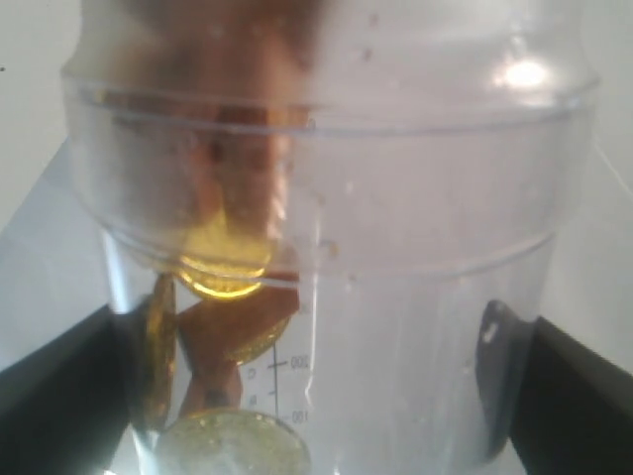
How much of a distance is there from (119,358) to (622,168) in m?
0.46

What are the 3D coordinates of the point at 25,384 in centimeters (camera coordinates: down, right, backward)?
(2.3, -4.6, -7.9)

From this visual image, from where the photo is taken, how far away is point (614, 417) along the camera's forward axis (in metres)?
0.07

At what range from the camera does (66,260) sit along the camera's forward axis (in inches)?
18.58

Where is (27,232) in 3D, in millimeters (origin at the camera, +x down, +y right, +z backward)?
(-4, -245, -417)

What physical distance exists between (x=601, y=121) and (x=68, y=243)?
1.635ft

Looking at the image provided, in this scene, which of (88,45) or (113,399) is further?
(88,45)

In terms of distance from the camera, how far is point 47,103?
0.33m

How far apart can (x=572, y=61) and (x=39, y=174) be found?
44.1 cm

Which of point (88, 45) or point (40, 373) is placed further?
point (88, 45)

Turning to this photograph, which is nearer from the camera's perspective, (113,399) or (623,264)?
(113,399)

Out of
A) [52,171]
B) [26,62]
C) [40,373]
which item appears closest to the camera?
[40,373]

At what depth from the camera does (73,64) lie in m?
0.33

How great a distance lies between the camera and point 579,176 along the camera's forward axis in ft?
1.41

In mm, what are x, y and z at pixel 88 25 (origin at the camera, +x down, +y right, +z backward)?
(-138, -148, -314)

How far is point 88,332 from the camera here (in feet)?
0.32

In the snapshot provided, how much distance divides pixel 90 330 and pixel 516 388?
91 millimetres

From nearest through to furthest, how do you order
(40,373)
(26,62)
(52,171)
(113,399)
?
(40,373) → (113,399) → (26,62) → (52,171)

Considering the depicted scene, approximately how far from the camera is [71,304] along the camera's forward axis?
0.48 meters

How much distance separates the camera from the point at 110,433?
0.10 meters

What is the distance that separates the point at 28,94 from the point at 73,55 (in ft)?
0.13

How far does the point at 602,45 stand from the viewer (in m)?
0.42
